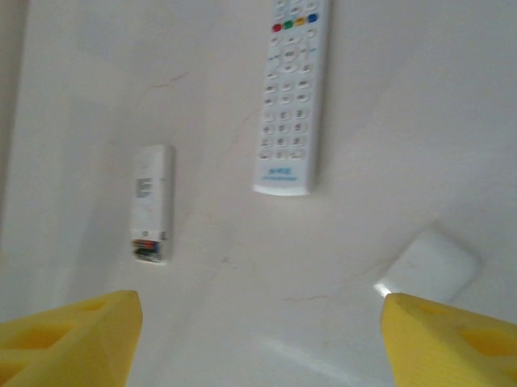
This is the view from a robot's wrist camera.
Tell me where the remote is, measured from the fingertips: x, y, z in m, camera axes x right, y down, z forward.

-0.110, -0.025, 0.239

